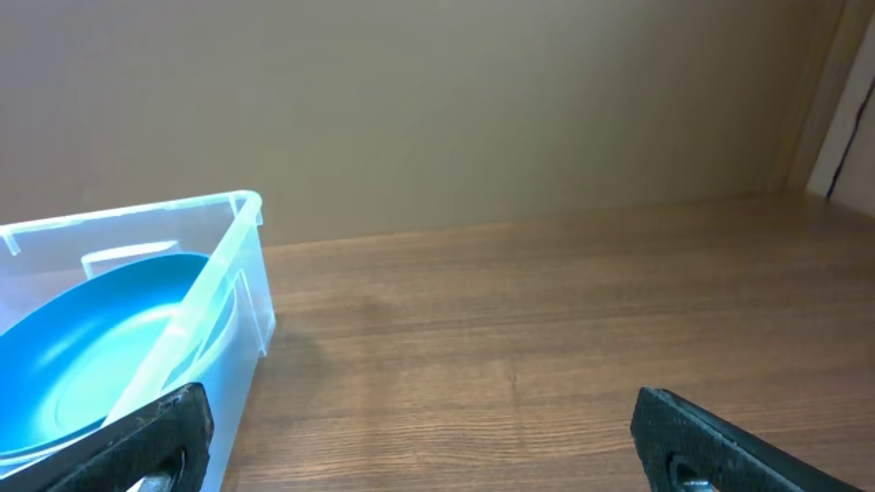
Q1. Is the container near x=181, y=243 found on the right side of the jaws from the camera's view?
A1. No

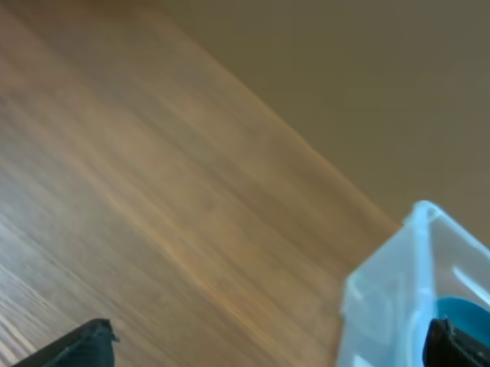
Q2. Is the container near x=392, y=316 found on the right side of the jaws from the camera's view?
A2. Yes

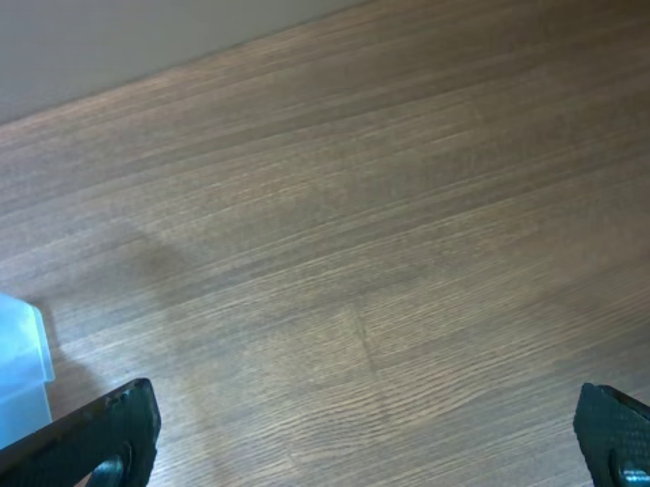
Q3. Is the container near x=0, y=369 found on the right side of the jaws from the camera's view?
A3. No

